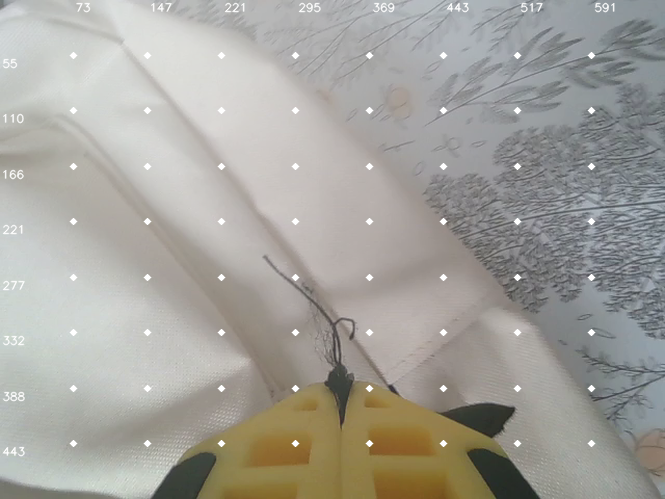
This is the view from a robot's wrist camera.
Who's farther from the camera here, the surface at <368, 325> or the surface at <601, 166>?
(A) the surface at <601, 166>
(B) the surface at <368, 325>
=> (A)
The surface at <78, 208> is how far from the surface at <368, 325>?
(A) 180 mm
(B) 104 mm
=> (B)
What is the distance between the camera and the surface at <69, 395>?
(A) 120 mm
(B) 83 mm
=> (A)
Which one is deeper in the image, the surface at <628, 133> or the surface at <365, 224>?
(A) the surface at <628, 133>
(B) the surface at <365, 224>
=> (A)
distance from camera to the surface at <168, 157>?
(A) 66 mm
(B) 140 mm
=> (B)
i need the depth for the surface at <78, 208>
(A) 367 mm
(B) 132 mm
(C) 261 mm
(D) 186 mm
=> (B)
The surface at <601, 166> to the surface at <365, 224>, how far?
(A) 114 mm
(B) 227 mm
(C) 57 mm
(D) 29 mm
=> (A)
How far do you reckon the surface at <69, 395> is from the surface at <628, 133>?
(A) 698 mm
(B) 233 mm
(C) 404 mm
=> (B)
